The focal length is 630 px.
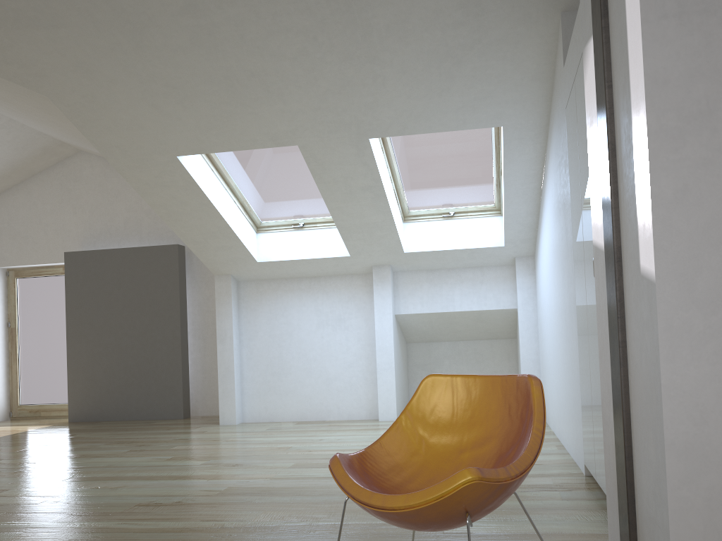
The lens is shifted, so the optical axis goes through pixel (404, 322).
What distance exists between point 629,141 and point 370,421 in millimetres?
5669

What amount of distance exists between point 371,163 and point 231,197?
5.81 ft

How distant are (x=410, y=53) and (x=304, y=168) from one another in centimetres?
208

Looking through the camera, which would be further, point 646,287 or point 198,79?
point 198,79

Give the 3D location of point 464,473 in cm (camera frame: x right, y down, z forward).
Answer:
(17, 43, 179)

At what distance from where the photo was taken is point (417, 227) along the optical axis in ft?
21.8

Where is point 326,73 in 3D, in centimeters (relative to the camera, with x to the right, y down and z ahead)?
(-54, -173, 435)

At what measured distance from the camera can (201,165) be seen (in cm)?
566

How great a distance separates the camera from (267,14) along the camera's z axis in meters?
3.91

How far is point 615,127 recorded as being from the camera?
1.65 m

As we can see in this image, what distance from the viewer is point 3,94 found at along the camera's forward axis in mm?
5293

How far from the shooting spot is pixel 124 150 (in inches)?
203

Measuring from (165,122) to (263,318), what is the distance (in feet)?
9.45

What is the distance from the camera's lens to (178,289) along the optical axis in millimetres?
8013

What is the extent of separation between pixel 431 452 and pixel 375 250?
14.6ft

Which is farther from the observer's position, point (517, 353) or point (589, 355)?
point (517, 353)

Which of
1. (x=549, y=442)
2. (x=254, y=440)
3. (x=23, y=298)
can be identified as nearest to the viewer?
(x=549, y=442)

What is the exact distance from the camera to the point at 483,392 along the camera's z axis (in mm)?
2407

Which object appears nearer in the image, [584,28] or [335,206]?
[584,28]

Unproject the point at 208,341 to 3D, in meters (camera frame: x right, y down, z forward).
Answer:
(-2.59, 0.26, 8.26)

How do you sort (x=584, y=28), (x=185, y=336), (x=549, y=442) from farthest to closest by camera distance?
1. (x=185, y=336)
2. (x=549, y=442)
3. (x=584, y=28)

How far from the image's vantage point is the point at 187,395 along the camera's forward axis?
8.10 meters

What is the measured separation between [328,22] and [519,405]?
9.60 feet
